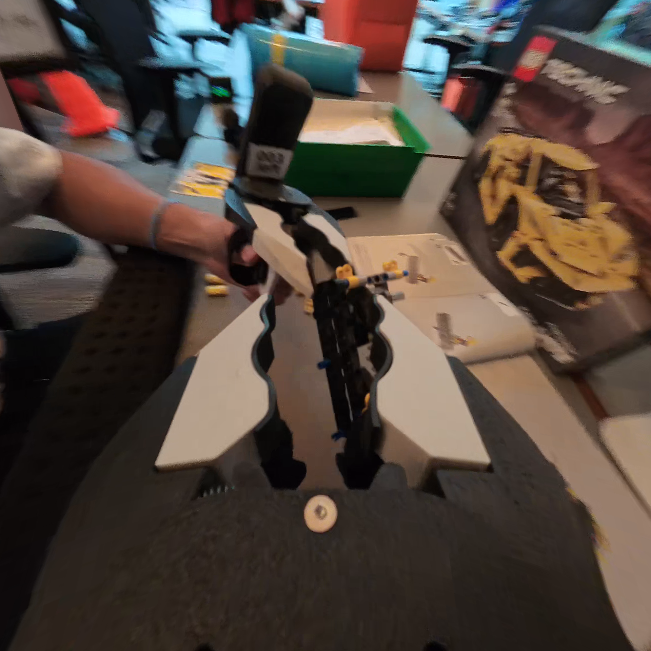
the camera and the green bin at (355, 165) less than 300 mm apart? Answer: No.
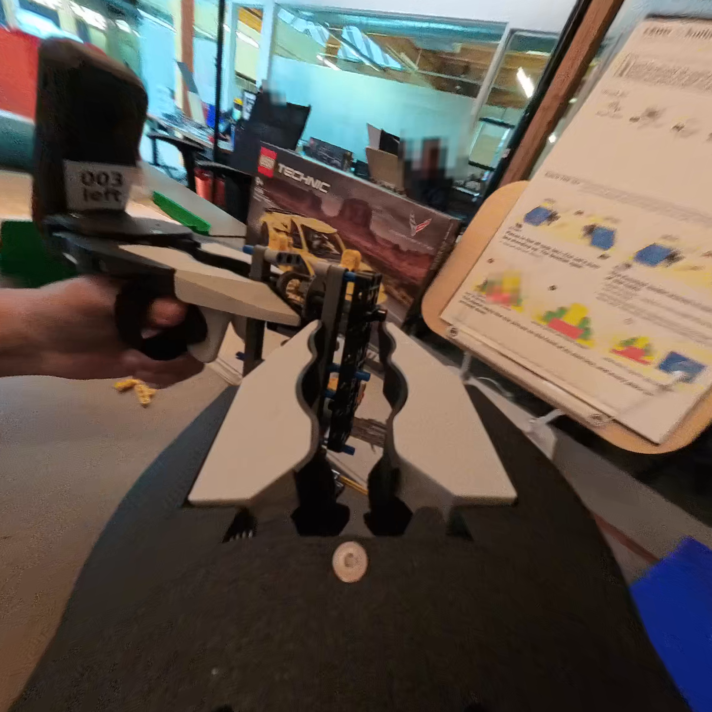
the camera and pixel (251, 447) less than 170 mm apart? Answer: Yes.
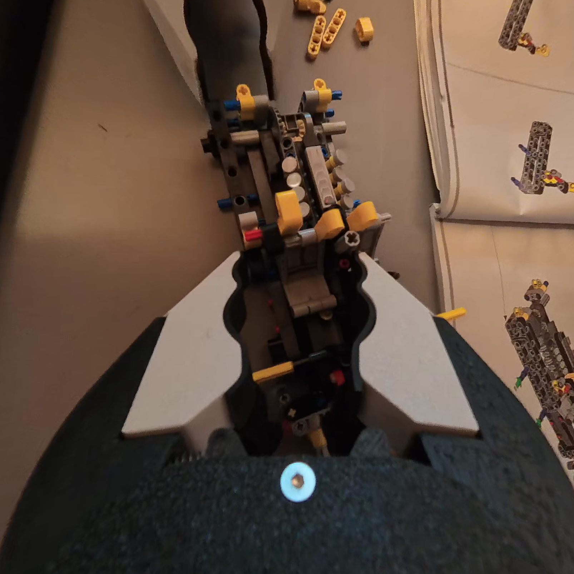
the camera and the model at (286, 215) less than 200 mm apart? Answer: Yes.
